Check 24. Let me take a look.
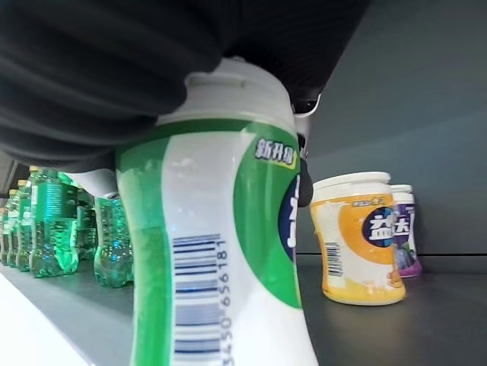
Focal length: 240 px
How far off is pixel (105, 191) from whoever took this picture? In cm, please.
The range from the camera to pixel (105, 191) is 9.5 centimetres.
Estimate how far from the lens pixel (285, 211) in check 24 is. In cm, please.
The distance from the camera to pixel (285, 211) in check 24 is 7.0 centimetres.
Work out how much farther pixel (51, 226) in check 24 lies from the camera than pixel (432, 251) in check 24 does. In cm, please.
The depth offset of pixel (51, 226) in check 24 relative to pixel (432, 251) in check 24 is 9.2 centimetres.
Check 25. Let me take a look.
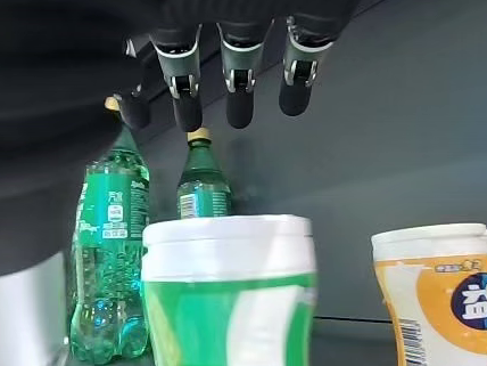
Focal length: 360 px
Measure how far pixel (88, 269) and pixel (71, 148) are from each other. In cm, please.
The direct distance between pixel (88, 269) and pixel (71, 148) works out to 25.6 centimetres.
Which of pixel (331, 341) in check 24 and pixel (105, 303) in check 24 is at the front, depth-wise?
Looking at pixel (331, 341) in check 24 and pixel (105, 303) in check 24, what sits nearer the lens is pixel (331, 341) in check 24.
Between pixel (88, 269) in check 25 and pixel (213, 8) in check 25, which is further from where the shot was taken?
For pixel (213, 8) in check 25 versus pixel (88, 269) in check 25, the deeper object is pixel (88, 269) in check 25.
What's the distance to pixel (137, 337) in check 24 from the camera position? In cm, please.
Measured from the camera, pixel (137, 337) in check 24 is 6.6 centimetres away.
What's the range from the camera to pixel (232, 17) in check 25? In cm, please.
The photo places pixel (232, 17) in check 25 at a depth of 7.0 centimetres.
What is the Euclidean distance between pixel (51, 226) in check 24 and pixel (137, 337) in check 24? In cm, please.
Taking depth into account, pixel (51, 226) in check 24 and pixel (137, 337) in check 24 are 38.6 centimetres apart.
